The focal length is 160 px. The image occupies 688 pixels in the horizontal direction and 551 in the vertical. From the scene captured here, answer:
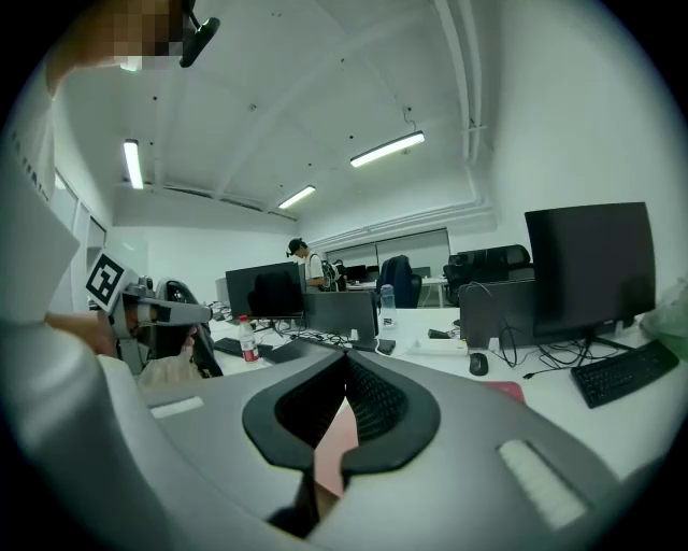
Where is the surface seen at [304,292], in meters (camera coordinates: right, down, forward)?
(-0.262, 0.130, 1.019)

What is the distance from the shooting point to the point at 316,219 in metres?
4.908

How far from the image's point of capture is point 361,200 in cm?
388.7

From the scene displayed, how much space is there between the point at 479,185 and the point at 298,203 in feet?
15.463

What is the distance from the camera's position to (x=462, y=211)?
2.609 metres

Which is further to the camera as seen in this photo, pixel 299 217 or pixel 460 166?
pixel 299 217

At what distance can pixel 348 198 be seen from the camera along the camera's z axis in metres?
4.109

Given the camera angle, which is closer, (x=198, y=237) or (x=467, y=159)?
(x=467, y=159)

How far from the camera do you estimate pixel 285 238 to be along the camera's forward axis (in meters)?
5.103

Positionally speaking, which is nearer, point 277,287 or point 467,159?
point 277,287

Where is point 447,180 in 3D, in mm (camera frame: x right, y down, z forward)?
(2035, -1826, 2652)

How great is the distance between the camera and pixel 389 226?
3.451m

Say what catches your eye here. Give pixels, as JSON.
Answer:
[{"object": "mat", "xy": [334, 439]}]

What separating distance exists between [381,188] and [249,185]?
10.634ft

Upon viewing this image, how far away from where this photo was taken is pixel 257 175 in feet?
10.289

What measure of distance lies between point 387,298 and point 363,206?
3.485 metres

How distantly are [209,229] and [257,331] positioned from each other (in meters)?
3.601

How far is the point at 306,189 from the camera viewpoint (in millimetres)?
3024
